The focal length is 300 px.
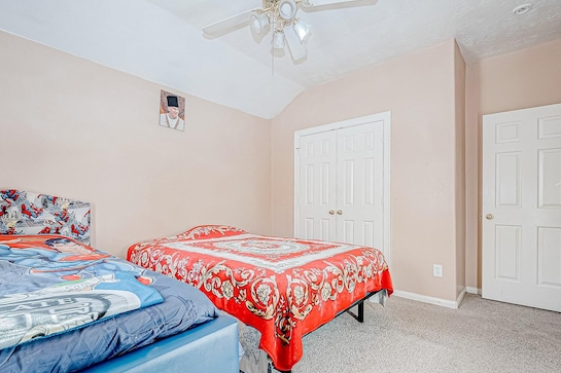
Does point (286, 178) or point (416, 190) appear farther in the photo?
point (286, 178)

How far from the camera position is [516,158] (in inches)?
123

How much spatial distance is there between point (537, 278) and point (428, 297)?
101 centimetres

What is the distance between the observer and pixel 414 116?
327 cm

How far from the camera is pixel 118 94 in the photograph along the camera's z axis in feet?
9.30

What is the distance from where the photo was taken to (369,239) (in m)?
3.55

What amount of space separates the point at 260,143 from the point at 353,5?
2415mm

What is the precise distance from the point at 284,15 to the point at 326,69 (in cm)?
187

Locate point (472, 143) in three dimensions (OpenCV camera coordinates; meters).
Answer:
(2.17, -0.49, 3.47)

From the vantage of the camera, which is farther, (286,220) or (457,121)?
(286,220)

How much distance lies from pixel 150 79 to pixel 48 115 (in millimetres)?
1033

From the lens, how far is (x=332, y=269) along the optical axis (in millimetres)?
1938

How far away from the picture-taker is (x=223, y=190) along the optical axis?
387 centimetres

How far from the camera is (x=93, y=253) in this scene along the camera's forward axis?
1.91 meters

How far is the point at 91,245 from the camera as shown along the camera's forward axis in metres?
2.61

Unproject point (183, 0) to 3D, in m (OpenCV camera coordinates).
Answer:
(-0.78, -1.50, 2.35)

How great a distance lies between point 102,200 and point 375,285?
250 centimetres

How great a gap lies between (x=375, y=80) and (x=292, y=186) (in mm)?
1751

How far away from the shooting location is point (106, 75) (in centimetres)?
274

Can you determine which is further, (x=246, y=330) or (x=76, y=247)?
(x=76, y=247)

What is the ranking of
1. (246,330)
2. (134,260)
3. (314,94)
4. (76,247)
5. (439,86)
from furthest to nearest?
(314,94)
(439,86)
(134,260)
(76,247)
(246,330)

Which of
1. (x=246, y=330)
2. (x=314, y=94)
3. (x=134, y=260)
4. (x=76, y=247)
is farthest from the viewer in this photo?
(x=314, y=94)

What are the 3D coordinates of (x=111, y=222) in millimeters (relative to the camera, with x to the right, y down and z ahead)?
(-1605, 341, 2756)
